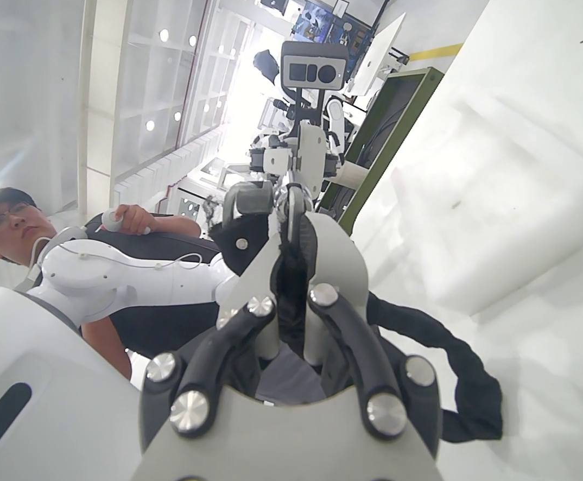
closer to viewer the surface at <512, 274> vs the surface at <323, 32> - the surface at <512, 274>
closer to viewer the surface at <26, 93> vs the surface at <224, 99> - the surface at <26, 93>
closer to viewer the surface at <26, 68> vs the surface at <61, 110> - the surface at <26, 68>
